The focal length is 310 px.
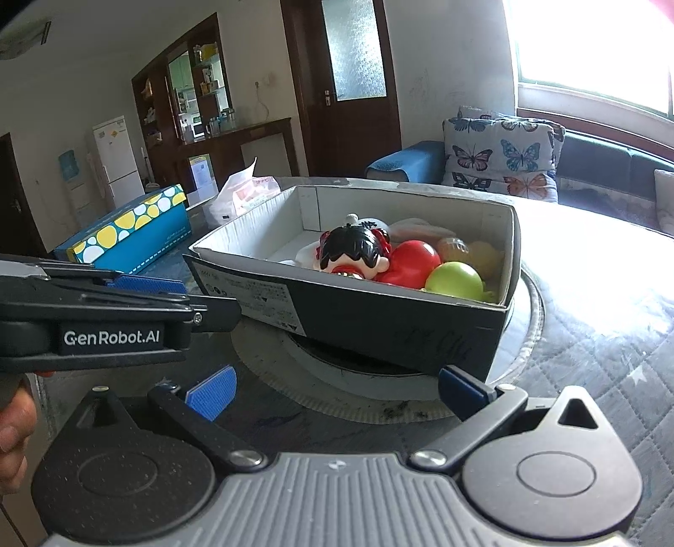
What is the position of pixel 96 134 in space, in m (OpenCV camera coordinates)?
(-3.103, -2.023, 2.760)

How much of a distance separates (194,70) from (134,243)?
3.47 meters

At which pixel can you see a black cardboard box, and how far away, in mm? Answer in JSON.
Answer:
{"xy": [379, 312], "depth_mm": 199}

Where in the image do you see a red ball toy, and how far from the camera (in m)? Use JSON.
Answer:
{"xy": [411, 263], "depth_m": 0.271}

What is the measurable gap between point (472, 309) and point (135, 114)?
516.7cm

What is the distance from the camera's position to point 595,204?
118.8 centimetres

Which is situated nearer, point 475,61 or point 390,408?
point 390,408

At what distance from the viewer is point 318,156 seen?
100.14 inches

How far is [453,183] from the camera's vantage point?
4.773ft

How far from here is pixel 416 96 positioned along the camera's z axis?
1.72m

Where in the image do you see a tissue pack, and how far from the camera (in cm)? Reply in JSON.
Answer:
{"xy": [249, 194], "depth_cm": 50.5}

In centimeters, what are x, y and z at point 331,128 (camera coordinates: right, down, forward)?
(-4.5, -137.8, 241.5)

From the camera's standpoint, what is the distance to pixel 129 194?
11.221ft

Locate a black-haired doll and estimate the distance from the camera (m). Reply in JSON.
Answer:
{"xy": [352, 250], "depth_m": 0.260}

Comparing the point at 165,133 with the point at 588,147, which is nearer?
the point at 588,147

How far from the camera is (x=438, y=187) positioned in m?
0.56

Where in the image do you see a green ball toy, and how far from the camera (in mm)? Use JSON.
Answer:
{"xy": [453, 280], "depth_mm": 233}

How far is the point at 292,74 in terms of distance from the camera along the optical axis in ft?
6.89

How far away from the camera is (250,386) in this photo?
0.746 ft

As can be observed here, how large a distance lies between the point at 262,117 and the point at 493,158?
2.08 meters

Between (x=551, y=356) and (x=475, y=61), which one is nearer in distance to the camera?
(x=551, y=356)

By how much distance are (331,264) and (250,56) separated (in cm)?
289.9
